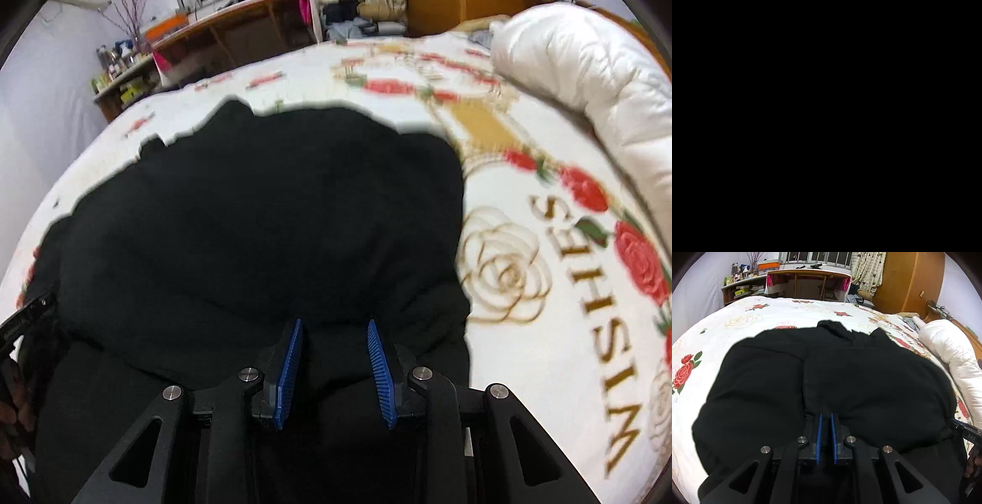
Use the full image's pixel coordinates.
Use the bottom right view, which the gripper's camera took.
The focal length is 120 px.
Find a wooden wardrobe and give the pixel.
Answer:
[910, 281]

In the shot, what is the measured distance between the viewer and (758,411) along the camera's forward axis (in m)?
0.101

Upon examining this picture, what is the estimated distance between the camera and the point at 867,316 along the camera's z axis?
65.1cm

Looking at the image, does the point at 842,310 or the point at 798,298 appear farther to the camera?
the point at 798,298

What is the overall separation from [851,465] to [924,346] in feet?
2.910

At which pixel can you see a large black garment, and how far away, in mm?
(827, 376), 136 mm

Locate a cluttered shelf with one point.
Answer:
(739, 287)

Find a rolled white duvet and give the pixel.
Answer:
[953,361]

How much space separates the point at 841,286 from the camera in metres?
0.857

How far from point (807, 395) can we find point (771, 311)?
554mm

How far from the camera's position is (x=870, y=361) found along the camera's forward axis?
0.494 feet

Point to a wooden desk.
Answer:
(808, 281)

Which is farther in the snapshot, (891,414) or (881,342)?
(881,342)

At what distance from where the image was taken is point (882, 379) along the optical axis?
13.8 centimetres

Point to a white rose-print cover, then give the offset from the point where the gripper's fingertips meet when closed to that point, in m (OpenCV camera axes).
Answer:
(749, 316), offset (-0.339, -0.345, 0.260)

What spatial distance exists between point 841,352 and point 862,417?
89 mm

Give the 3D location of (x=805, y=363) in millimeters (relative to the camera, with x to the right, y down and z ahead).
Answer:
(-25, -28, 149)

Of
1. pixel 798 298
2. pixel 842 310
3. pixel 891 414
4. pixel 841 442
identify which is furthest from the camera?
pixel 798 298

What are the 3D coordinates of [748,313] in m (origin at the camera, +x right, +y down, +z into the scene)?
(-0.374, -0.347, 0.412)

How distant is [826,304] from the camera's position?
27.40 inches

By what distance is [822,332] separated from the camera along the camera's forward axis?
0.241 m

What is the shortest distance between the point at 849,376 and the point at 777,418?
0.297ft

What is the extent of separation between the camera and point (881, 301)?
1185 millimetres
